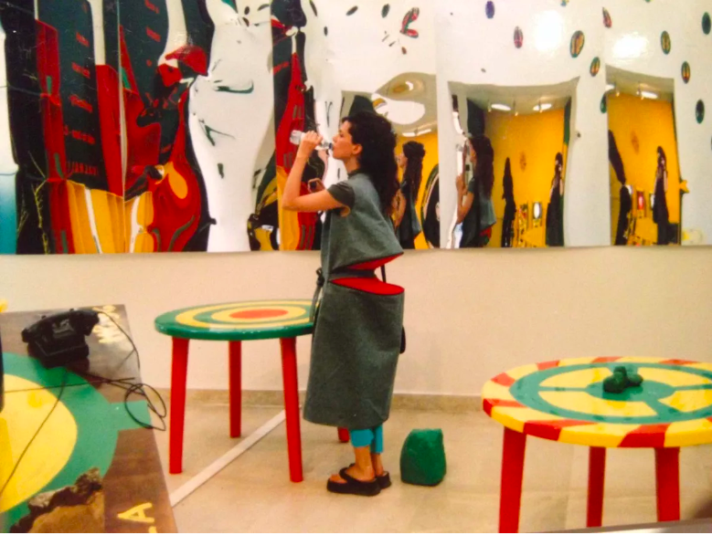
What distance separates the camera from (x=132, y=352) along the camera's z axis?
3.97ft

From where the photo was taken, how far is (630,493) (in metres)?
1.93

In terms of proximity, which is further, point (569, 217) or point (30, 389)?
point (569, 217)

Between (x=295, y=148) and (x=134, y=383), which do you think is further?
(x=295, y=148)

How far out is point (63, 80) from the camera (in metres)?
2.95

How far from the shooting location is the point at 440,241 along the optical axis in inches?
108

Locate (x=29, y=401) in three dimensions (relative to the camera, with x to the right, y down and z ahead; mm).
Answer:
(-533, 219, 1037)

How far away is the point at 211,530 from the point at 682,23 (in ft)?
8.24

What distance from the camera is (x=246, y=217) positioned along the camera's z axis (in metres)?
2.90

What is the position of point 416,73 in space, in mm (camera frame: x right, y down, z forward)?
(257, -828, 2705)

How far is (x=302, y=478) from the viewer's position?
213 centimetres

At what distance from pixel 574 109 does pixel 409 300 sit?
3.47 ft

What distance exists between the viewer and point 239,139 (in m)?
2.88

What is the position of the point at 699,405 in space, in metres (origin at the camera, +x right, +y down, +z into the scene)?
(0.65, 0.26, 1.21)

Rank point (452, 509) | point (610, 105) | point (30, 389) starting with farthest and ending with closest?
point (610, 105) → point (452, 509) → point (30, 389)

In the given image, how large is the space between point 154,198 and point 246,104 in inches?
23.9

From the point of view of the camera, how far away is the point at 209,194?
2.91m

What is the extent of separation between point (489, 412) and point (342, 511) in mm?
793

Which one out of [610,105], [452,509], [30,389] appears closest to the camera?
[30,389]

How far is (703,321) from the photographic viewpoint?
257 cm

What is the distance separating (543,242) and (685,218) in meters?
0.55

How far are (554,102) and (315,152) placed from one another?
1.03 metres
